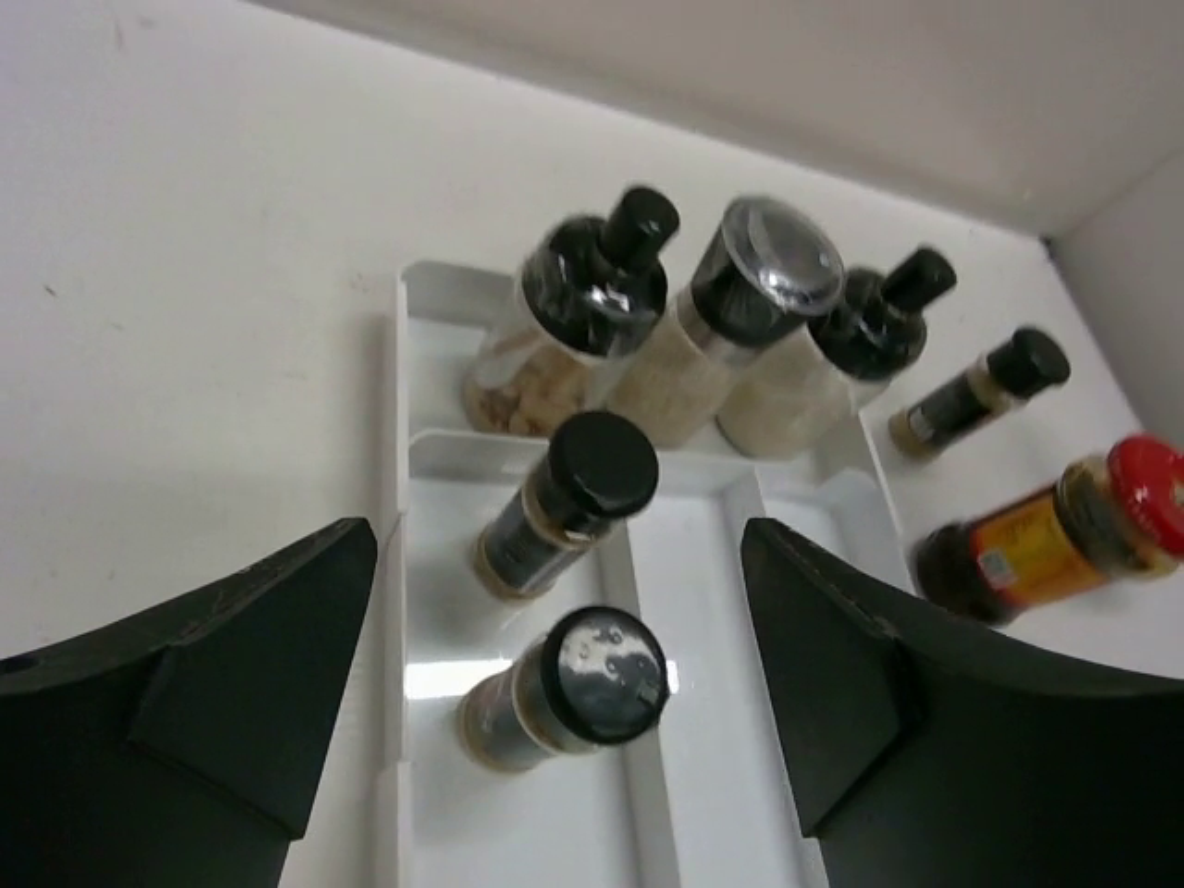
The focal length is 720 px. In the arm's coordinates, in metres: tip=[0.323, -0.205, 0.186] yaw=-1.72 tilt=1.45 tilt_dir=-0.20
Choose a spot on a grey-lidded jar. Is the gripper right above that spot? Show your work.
Grey-lidded jar: pixel (585, 689)
Spot straight below the gripper: (411, 688)
Error right in the picture: about 0.035 m
Error up in the picture: about -0.013 m
Picture right, in the arm's axes = (cos(yaw), sin(yaw)) = (cos(-1.72), sin(-1.72)) = (-0.149, -0.989)
Picture up, in the arm's axes = (-sin(yaw), cos(yaw)) = (0.989, -0.149)
Move = error right * picture right + error up * picture up = 0.035 * (-0.149, -0.989) + (-0.013) * (0.989, -0.149) = (-0.018, -0.033) m
New position = tip + move = (0.323, -0.205) + (-0.018, -0.033) = (0.305, -0.238) m
Distance to move = sqrt((-0.018)^2 + (-0.033)^2) = 0.038 m
Lined up (within 0.02 m)? 0.038 >= 0.02, so no
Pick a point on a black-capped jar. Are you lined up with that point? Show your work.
Black-capped jar: pixel (594, 480)
Spot straight below the gripper: (411, 688)
Error right in the picture: about 0.037 m
Error up in the picture: about 0.055 m
Picture right, in the arm's axes = (cos(yaw), sin(yaw)) = (cos(-1.72), sin(-1.72)) = (-0.149, -0.989)
Picture up, in the arm's axes = (-sin(yaw), cos(yaw)) = (0.989, -0.149)
Move = error right * picture right + error up * picture up = 0.037 * (-0.149, -0.989) + 0.055 * (0.989, -0.149) = (0.049, -0.045) m
New position = tip + move = (0.323, -0.205) + (0.049, -0.045) = (0.372, -0.250) m
Distance to move = sqrt(0.049^2 + (-0.045)^2) = 0.067 m
Lined up (within 0.02 m)? 0.067 >= 0.02, so no
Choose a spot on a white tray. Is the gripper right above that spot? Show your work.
White tray: pixel (602, 809)
Spot straight below the gripper: (411, 688)
Error right in the picture: about 0.090 m
Error up in the picture: about -0.032 m
Picture right, in the arm's axes = (cos(yaw), sin(yaw)) = (cos(-1.72), sin(-1.72)) = (-0.149, -0.989)
Picture up, in the arm's axes = (-sin(yaw), cos(yaw)) = (0.989, -0.149)
Move = error right * picture right + error up * picture up = 0.090 * (-0.149, -0.989) + (-0.032) * (0.989, -0.149) = (-0.045, -0.084) m
New position = tip + move = (0.323, -0.205) + (-0.045, -0.084) = (0.278, -0.289) m
Distance to move = sqrt((-0.045)^2 + (-0.084)^2) = 0.095 m
Lined up (within 0.02 m)? 0.095 >= 0.02, so no
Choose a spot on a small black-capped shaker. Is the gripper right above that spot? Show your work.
Small black-capped shaker: pixel (1029, 361)
Spot straight below the gripper: (411, 688)
Error right in the picture: about 0.310 m
Error up in the picture: about 0.195 m
Picture right, in the arm's axes = (cos(yaw), sin(yaw)) = (cos(-1.72), sin(-1.72)) = (-0.149, -0.989)
Picture up, in the arm's axes = (-sin(yaw), cos(yaw)) = (0.989, -0.149)
Move = error right * picture right + error up * picture up = 0.310 * (-0.149, -0.989) + 0.195 * (0.989, -0.149) = (0.147, -0.336) m
New position = tip + move = (0.323, -0.205) + (0.147, -0.336) = (0.470, -0.541) m
Distance to move = sqrt(0.147^2 + (-0.336)^2) = 0.367 m
Lined up (within 0.02 m)? 0.367 >= 0.02, so no
